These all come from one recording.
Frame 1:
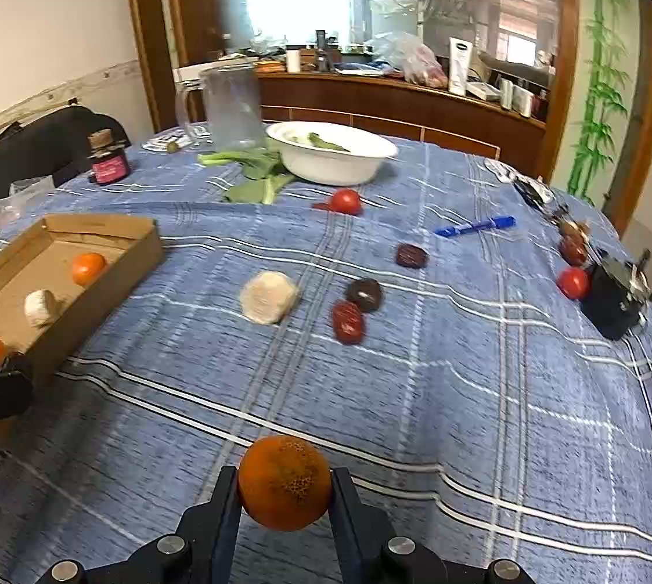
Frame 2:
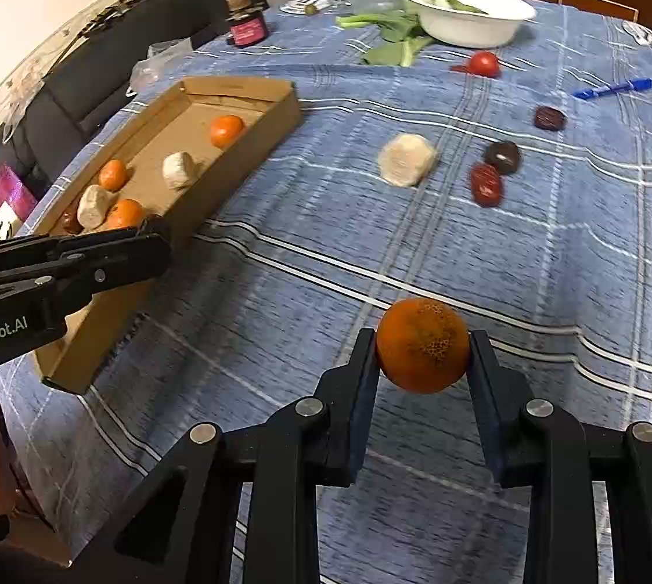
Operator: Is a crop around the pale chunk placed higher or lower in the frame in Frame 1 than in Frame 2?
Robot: Lower.
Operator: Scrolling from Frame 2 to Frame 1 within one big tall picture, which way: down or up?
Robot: Up.
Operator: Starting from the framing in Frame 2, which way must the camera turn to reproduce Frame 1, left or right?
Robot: Right.
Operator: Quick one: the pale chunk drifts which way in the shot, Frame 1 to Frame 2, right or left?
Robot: Right.
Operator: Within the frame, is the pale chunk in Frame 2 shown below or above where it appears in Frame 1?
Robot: Above.
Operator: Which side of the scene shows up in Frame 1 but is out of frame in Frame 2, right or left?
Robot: Right.
